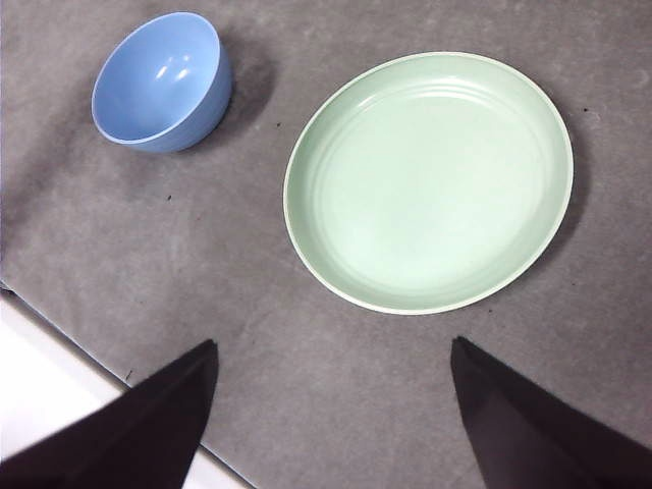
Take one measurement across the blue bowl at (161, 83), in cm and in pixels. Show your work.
Physical span ~ 13.1 cm
Edge pixels: (95, 82), (231, 82)
Apparent span = 231 - 95 = 136 px
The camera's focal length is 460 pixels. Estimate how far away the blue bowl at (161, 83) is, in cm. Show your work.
Depth = focal length * physical span / apparent span = 460 * 13.1 / 136 = 44.3 cm
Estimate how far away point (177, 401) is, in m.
0.097
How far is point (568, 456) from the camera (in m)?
0.071
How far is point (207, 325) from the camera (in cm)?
37.2
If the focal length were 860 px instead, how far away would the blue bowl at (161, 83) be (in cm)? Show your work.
Depth = focal length * physical span / apparent span = 860 * 13.1 / 136 = 82.8 cm
